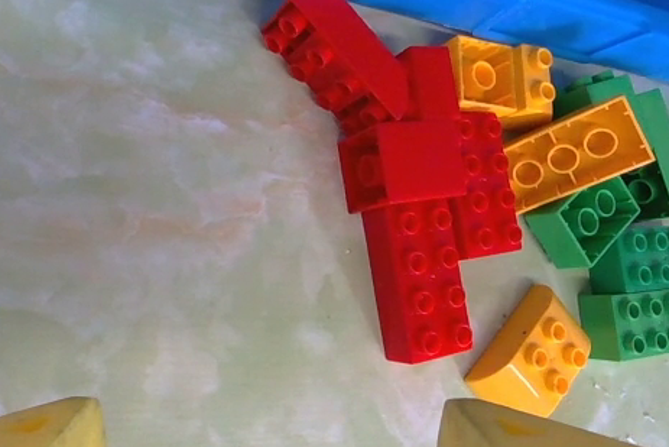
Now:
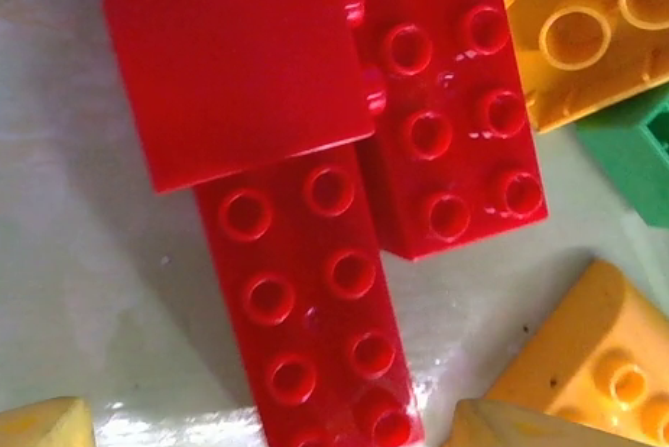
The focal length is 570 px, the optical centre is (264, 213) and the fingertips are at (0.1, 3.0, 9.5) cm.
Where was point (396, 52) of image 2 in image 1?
[468, 165]
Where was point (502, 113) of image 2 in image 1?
[506, 198]
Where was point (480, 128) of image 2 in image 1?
[498, 202]
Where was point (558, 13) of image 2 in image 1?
[522, 162]
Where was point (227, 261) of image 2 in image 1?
[400, 243]
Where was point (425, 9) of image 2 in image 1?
[478, 150]
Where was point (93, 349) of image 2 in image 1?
[310, 292]
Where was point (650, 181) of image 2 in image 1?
[560, 241]
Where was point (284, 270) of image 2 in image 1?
[423, 250]
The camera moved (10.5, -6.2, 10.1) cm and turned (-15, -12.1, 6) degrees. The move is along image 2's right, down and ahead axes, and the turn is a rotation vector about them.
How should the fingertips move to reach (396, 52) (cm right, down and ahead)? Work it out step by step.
Same point in image 1: (468, 165)
Lens distortion: small
Corrected for the turn = (468, 165) rotated by (15, 12.1, -6) degrees = (622, -40)
Shift in x = 622 − 396 = 226 px
Pixels from centre = 622 − 264 = 358 px
Depth = (focal length × move right − pixels from centre × move ahead) / shift = (570 × 10.5 − 358 × 10.1) / 226 = (5985 − 3615.8) / 226 = 2369.2 / 226 = 10.5 cm
Right of the camera = (x − centre x) × depth / focal length = (396 − 264) × 10.5 / 570 = 2.4 cm
Down from the camera = (y − centre y) × depth / focal length = (52 − 213) × 10.5 / 570 = -3.0 cm
Offset = (right, down, depth) − fingertips = (2.4, -3.0, 10.5) − (0.1, 3.0, 9.5) = (2.3, -6.0, 1.0) cm
Between the fingers? no
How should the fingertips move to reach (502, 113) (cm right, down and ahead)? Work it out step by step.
Same point in image 1: (506, 198)
Lens distortion: small
Corrected for the turn = (506, 198) rotated by (15, 12.1, -6) degrees = (671, -6)
Shift in x = 671 − 502 = 169 px
Pixels from centre = 671 − 264 = 407 px
Depth = (focal length × move right − pixels from centre × move ahead) / shift = (570 × 10.5 − 407 × 10.1) / 169 = (5985 − 4110.7) / 169 = 1874.3 / 169 = 11.1 cm
Right of the camera = (x − centre x) × depth / focal length = (502 − 264) × 11.1 / 570 = 4.6 cm
Down from the camera = (y − centre y) × depth / focal length = (113 − 213) × 11.1 / 570 = -1.9 cm
Offset = (right, down, depth) − fingertips = (4.6, -1.9, 11.1) − (0.1, 3.0, 9.5) = (4.5, -4.9, 1.6) cm
Between the fingers? no
